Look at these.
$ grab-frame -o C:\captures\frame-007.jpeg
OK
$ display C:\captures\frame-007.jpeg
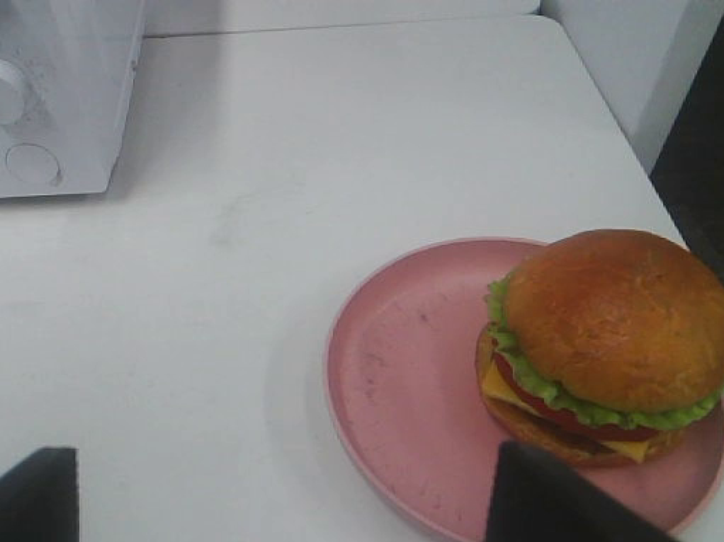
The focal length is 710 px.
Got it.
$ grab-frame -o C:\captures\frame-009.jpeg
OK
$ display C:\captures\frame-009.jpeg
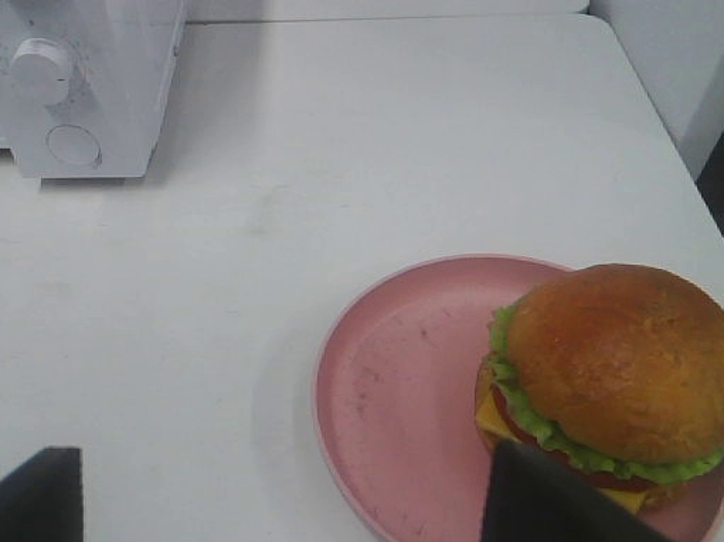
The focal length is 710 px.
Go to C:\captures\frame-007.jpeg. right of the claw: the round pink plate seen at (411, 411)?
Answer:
Yes
